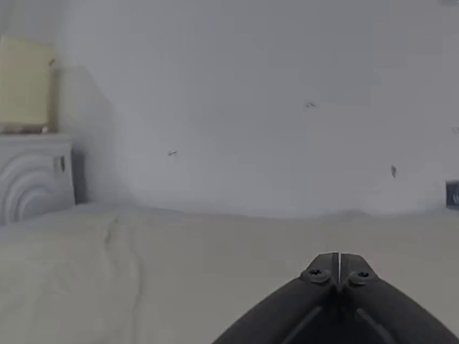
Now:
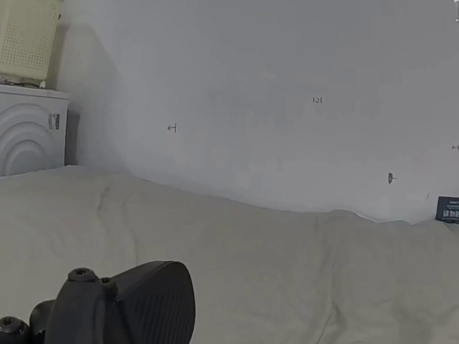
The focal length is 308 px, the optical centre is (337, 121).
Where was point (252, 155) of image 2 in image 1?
[253, 169]
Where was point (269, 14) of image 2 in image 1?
[249, 27]
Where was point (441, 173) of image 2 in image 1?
[445, 158]
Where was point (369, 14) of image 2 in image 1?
[347, 11]
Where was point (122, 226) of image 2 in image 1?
[129, 254]
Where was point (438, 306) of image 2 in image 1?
[446, 297]
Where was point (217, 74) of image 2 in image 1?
[207, 94]
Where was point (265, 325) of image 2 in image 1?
hidden
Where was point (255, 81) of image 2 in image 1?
[245, 95]
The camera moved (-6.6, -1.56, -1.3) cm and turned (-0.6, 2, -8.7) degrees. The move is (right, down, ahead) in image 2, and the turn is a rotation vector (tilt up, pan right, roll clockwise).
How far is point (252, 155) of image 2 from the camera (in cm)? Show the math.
Same point in image 1: (253, 169)
Lens distortion: small
With the camera's turn undone = (253, 169) rotated by (0.6, -2, 8.7) degrees = (235, 152)
Disparity in x = 235 - 252 = -17 px
Pixels from centre = 235 - 337 = -102 px
Depth = (focal length * move right - pixels from centre * move ahead) / disparity = (308 * (-6.6) - (-102) * (-1.3)) / (-17) = (-2032.8 - 132.6) / (-17) = -2165.4 / (-17) = 127.4 cm
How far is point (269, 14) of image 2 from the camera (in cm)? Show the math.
Same point in image 1: (249, 27)
Lens distortion: too large to triangulate
Depth by eye ≈ 127.8 cm
